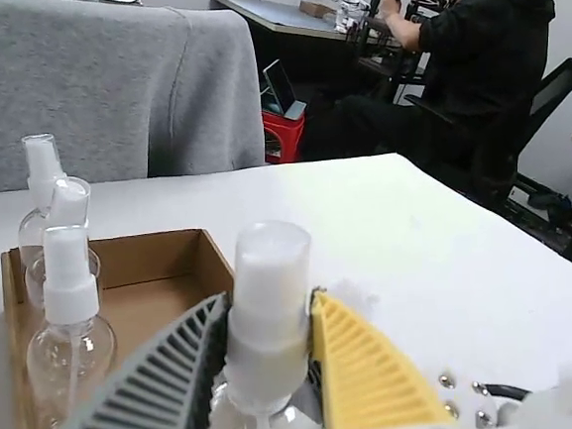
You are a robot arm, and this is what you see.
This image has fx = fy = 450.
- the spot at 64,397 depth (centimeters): 24.8
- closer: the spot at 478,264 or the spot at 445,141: spot at 478,264
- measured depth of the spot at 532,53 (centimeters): 136.5
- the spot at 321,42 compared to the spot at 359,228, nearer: spot at 359,228
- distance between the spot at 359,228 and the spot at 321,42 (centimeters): 189.9
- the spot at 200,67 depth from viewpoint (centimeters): 53.8
